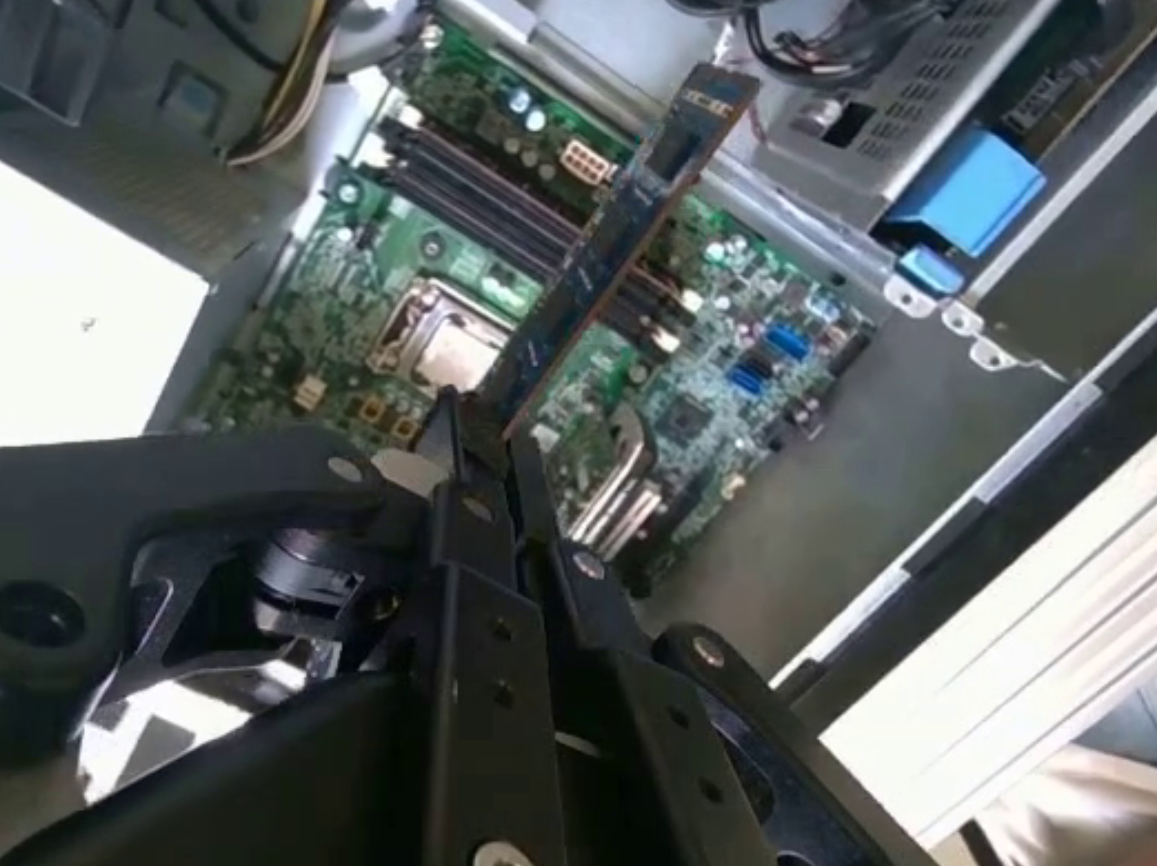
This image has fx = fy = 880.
Input: Under the rule 'ignore the silver processor unless it is the nearer of it and the ram to the lens', is the silver processor ignored?
Output: yes
Input: Applying a synthetic depth-of-field filter focused right near the lens, which would lose more detail, the ram or the silver processor?
Output: the silver processor
